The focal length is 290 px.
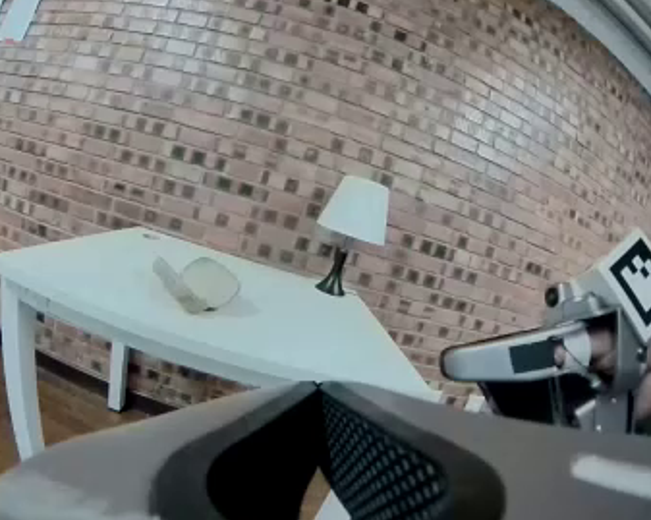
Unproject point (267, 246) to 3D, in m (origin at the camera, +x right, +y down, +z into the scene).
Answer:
(-0.197, -0.045, 0.976)

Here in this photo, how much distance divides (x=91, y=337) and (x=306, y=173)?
1.047m

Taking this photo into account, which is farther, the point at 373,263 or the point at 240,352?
the point at 373,263

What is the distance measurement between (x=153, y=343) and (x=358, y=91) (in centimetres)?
95.8

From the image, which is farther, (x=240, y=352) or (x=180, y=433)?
(x=240, y=352)

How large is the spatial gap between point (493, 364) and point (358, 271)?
0.851 m

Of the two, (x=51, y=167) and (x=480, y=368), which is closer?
(x=480, y=368)

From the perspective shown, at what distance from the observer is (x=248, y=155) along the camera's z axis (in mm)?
906

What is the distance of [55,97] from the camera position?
0.743 metres

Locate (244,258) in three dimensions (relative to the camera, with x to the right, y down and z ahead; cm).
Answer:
(-27.7, -0.4, 97.3)

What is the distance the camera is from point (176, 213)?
910mm

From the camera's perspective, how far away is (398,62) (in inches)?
35.76

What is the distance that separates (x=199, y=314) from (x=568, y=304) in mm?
509

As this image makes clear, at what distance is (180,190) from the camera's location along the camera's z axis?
0.896m

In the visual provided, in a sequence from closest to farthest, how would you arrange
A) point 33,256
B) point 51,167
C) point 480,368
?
point 480,368
point 33,256
point 51,167

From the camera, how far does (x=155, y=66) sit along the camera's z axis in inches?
31.15

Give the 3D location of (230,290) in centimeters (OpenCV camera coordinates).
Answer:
(-17.6, 6.0, 52.8)

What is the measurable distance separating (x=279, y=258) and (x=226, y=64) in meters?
0.700

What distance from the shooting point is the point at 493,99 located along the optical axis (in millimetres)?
983

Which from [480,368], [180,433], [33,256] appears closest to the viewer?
[180,433]

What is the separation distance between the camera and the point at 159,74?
0.800 meters

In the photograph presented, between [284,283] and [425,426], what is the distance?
795mm

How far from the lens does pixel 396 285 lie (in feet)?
3.511
